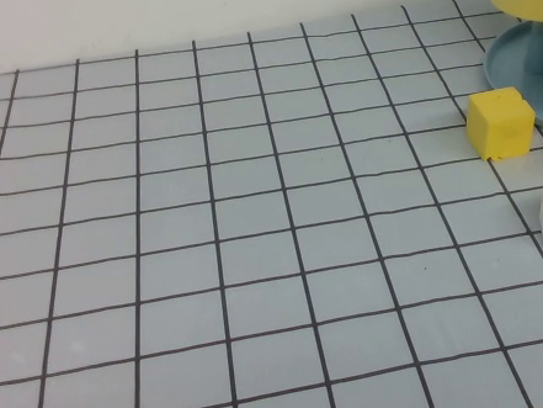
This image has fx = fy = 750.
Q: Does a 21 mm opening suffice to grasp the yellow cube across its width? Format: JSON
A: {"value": false}
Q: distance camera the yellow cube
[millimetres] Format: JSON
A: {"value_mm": 498}
